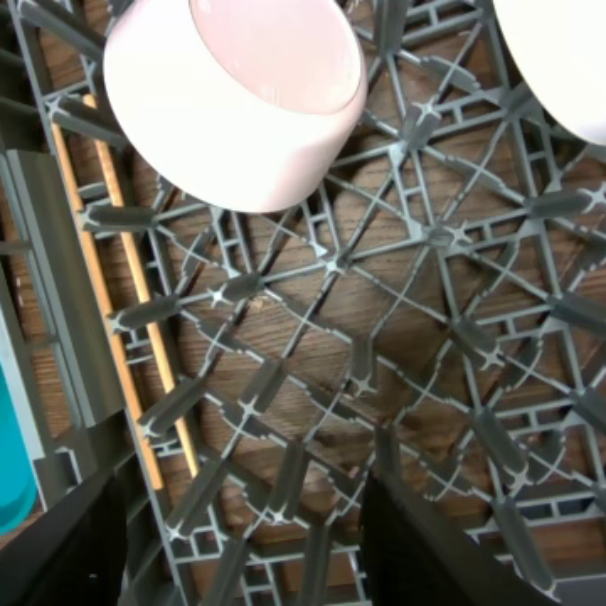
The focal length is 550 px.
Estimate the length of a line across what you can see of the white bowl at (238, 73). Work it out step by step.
Real span ≈ 10.5 cm
Edge pixels: (111, 106), (362, 106)
Span in the image = 362 − 111 = 251 px
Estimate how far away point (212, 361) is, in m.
0.339
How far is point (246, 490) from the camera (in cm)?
33.4
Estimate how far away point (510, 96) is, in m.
0.277
